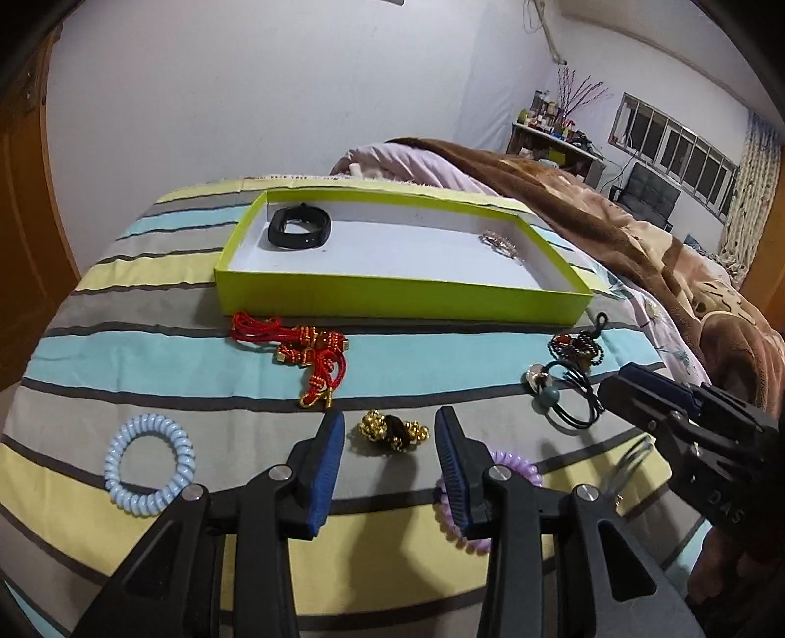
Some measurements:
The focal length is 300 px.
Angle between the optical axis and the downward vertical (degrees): 48
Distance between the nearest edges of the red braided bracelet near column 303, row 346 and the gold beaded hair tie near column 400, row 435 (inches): 0.8
